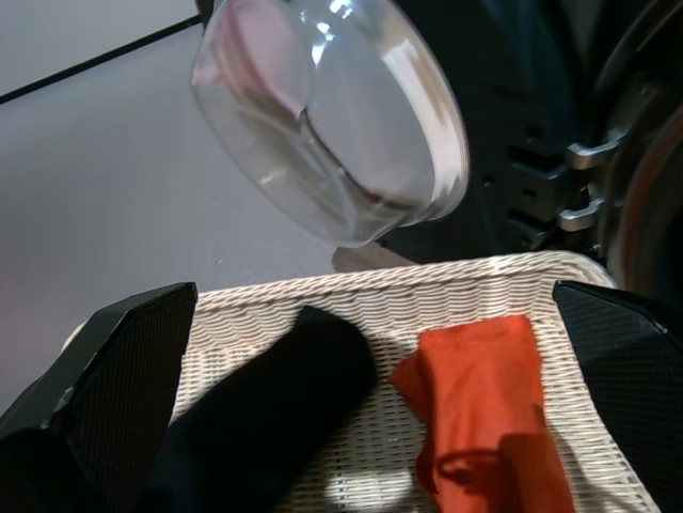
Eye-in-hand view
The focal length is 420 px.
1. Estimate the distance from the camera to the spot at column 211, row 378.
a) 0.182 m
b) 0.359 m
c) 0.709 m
b) 0.359 m
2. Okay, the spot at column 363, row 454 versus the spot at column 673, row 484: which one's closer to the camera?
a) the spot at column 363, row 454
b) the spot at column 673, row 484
b) the spot at column 673, row 484
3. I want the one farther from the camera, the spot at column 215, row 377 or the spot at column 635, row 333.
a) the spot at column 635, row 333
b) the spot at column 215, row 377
b) the spot at column 215, row 377
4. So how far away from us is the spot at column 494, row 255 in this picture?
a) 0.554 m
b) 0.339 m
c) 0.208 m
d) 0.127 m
b) 0.339 m
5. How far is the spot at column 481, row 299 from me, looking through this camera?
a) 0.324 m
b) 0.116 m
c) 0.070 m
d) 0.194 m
a) 0.324 m
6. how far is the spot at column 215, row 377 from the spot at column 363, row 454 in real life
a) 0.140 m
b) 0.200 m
a) 0.140 m
